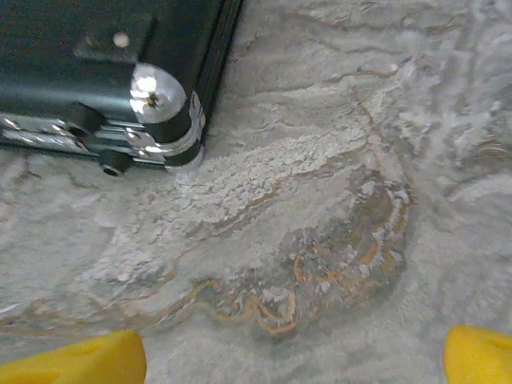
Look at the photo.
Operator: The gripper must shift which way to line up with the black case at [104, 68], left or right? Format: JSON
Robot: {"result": "left"}
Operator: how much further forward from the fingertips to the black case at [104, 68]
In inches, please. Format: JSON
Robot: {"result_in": 3.1}
